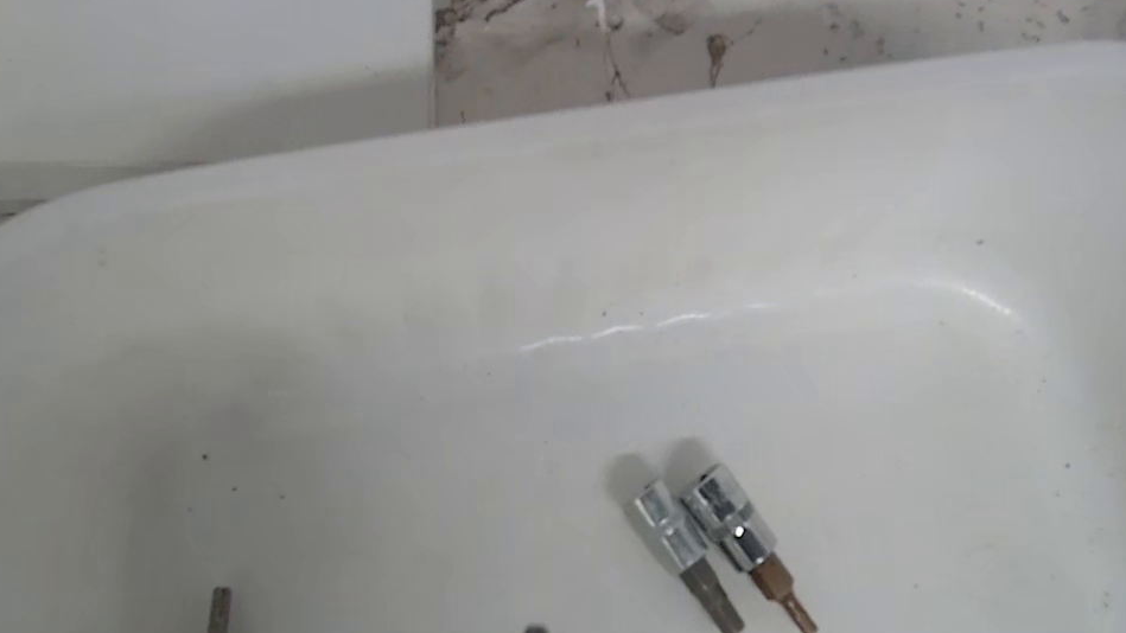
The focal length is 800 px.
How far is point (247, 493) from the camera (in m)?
0.169
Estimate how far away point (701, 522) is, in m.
0.168
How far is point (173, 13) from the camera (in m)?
0.173
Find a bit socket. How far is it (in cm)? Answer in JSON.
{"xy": [676, 538], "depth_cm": 16.7}
